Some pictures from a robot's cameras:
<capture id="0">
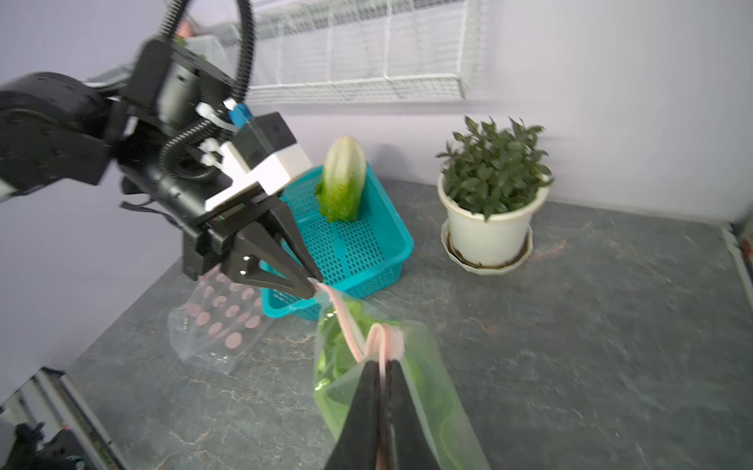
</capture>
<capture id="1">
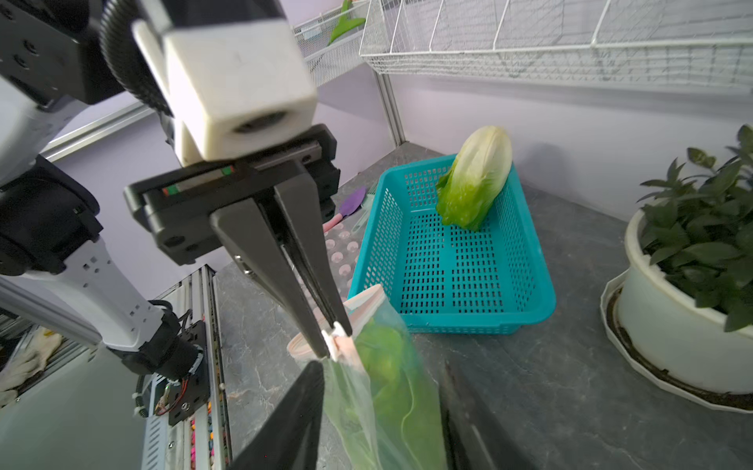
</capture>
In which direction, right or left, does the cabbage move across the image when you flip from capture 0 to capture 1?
right
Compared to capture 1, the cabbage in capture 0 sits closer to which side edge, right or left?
left
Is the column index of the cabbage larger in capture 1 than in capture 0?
yes
